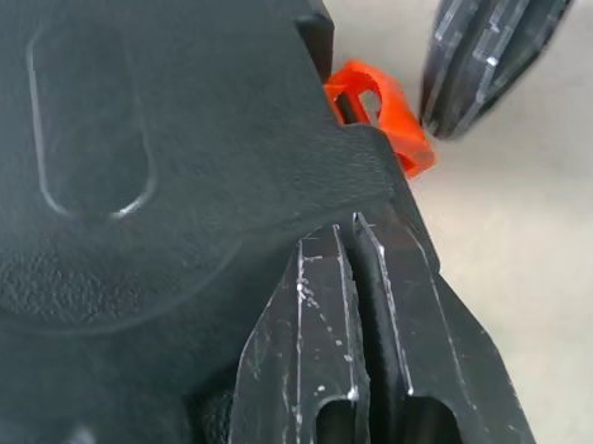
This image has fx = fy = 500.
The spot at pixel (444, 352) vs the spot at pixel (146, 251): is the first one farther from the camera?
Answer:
No
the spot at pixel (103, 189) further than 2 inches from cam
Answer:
Yes
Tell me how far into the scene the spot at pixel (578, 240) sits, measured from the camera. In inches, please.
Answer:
6.3 inches
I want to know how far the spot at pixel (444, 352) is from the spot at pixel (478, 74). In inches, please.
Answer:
4.1 inches
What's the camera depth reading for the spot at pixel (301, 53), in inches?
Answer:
5.0 inches
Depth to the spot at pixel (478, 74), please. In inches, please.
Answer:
5.6 inches
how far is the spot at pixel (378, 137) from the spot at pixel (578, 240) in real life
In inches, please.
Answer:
3.5 inches
